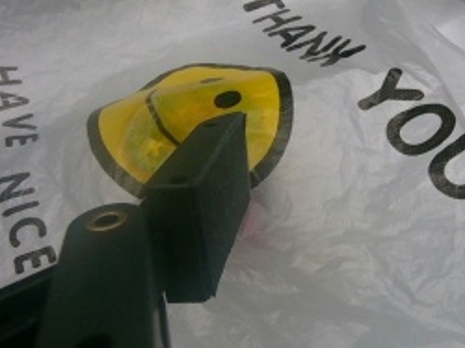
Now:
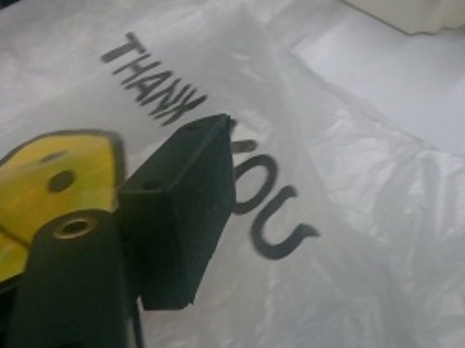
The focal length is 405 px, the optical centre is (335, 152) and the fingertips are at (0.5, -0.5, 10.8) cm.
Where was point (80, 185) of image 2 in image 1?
[246, 105]
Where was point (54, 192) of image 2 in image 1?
[222, 108]
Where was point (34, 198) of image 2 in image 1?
[201, 110]
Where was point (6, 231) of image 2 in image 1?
[171, 137]
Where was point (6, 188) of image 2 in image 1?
[170, 101]
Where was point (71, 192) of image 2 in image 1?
[238, 110]
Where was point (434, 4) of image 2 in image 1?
out of view
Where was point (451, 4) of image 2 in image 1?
out of view
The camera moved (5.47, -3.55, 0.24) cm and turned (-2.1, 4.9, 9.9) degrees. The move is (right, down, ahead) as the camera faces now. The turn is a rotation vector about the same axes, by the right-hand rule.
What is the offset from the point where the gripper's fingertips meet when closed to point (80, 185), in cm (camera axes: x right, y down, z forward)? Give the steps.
Match in image 1: (246, 105)
Lens distortion: small
With the camera's turn undone = (246, 105) rotated by (2.1, -4.9, -9.9) degrees = (200, 108)
Shift in x = 200 − 80 = 120 px
Pixels from centre = 200 − 335 = -135 px
Depth = (focal length × move right − pixels from centre × move ahead) / shift = (405 × 5.47 − (-135) × 0.24) / 120 = (2215.35 − (-32.4)) / 120 = 2247.75 / 120 = 18.7 cm
Right of the camera = (x − centre x) × depth / focal length = (80 − 335) × 18.7 / 405 = -11.8 cm
Down from the camera = (y − centre y) × depth / focal length = (185 − 152) × 18.7 / 405 = 1.5 cm
Offset = (right, down, depth) − fingertips = (-11.8, 1.5, 18.7) − (0.5, -0.5, 10.8) = (-12.3, 2.0, 7.9) cm
Would closing now pinch that exact spot? no
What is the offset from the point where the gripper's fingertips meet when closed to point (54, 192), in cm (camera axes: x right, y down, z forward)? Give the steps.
Match in image 1: (222, 108)
Lens distortion: small
With the camera's turn undone = (222, 108) rotated by (2.1, -4.9, -9.9) degrees = (176, 115)
Shift in x = 176 − 54 = 122 px
Pixels from centre = 176 − 335 = -159 px
Depth = (focal length × move right − pixels from centre × move ahead) / shift = (405 × 5.47 − (-159) × 0.24) / 122 = (2215.35 − (-38.16)) / 122 = 2253.51 / 122 = 18.5 cm
Right of the camera = (x − centre x) × depth / focal length = (54 − 335) × 18.5 / 405 = -12.8 cm
Down from the camera = (y − centre y) × depth / focal length = (192 − 152) × 18.5 / 405 = 1.8 cm
Offset = (right, down, depth) − fingertips = (-12.8, 1.8, 18.5) − (0.5, -0.5, 10.8) = (-13.3, 2.3, 7.7) cm
Would closing now pinch that exact spot? no
